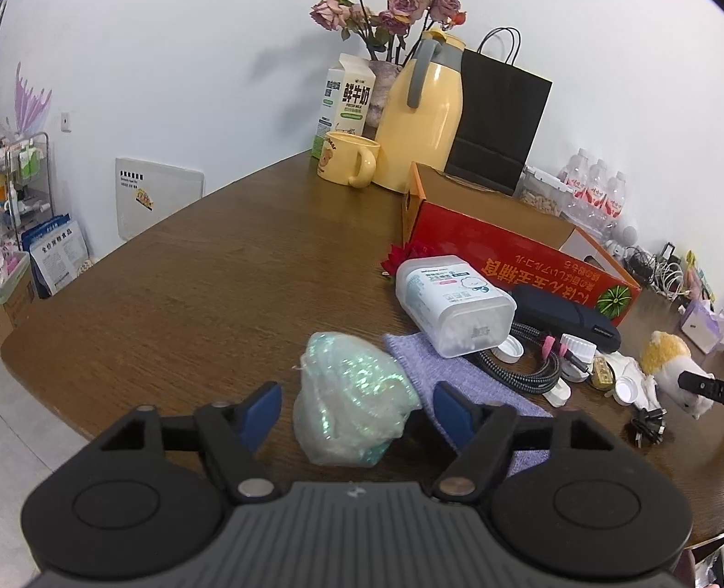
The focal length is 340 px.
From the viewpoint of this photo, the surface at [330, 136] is 20.6 inches away.
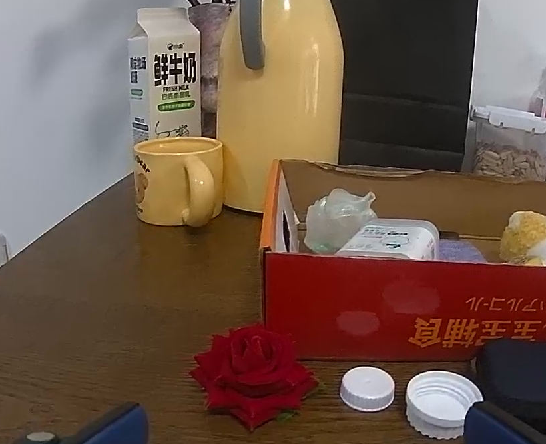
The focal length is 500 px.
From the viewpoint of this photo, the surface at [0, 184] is 34.4 inches away.
